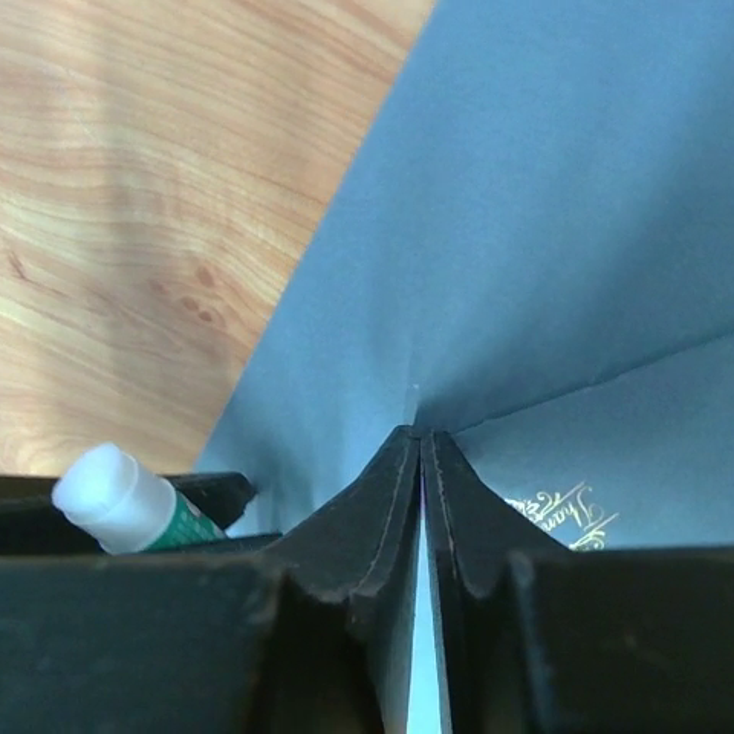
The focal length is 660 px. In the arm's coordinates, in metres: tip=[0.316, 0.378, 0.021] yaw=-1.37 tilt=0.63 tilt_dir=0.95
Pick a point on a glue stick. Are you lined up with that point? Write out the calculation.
Glue stick: pixel (115, 497)
Where the gripper would land if lowered straight down: (414, 432)
Offset right in the image ≈ -0.046 m
Offset up in the image ≈ -0.004 m
Image right, in the arm's axes = (cos(yaw), sin(yaw)) = (cos(-1.37), sin(-1.37)) = (0.199, -0.980)
Image up, in the arm's axes = (-sin(yaw), cos(yaw)) = (0.980, 0.199)
Move = offset right × image right + offset up × image up = -0.046 × (0.199, -0.980) + (-0.004) × (0.980, 0.199) = (-0.013, 0.044) m
Goal = tip + move = (0.316, 0.378) + (-0.013, 0.044) = (0.303, 0.422) m
Distance to move = √((-0.013)² + 0.044²) = 0.046 m
Lined up (within 0.02 m)? 0.046 ≥ 0.02, so no
